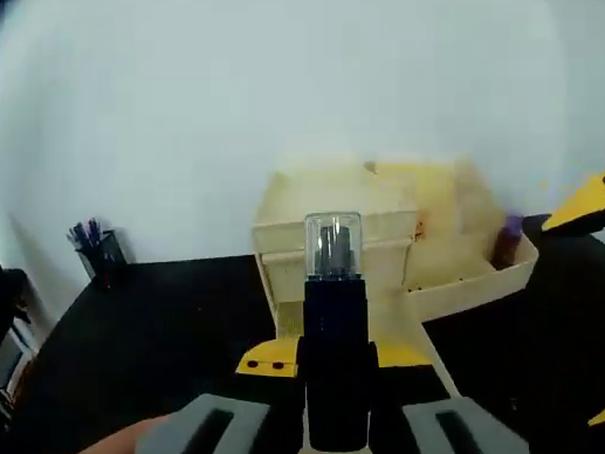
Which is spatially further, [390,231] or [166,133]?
[166,133]

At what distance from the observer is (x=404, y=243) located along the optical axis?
197mm

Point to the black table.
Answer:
(172, 320)

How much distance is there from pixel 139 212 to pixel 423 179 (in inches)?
19.10

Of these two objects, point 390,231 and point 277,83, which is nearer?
point 390,231

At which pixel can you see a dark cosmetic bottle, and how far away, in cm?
[334,332], 10.1 cm

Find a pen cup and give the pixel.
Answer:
[98, 254]

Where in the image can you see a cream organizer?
(387, 265)

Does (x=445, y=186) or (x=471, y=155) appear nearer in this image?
(x=445, y=186)

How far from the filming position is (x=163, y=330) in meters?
0.274

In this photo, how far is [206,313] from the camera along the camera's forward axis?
30.7 cm

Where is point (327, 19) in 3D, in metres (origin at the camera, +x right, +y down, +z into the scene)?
(0.027, -0.313, 0.276)

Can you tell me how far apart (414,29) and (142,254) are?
65.4 cm

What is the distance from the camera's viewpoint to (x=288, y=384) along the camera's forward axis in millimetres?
68

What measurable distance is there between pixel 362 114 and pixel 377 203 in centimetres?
20.8

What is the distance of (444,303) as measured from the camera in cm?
23.5

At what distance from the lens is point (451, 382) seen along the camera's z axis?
12.5cm

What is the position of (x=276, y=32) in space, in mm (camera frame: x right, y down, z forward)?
(-48, -290, 286)

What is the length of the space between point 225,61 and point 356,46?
0.655 feet

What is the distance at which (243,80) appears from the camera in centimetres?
31.9

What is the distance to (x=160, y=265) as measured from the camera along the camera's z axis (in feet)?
1.427
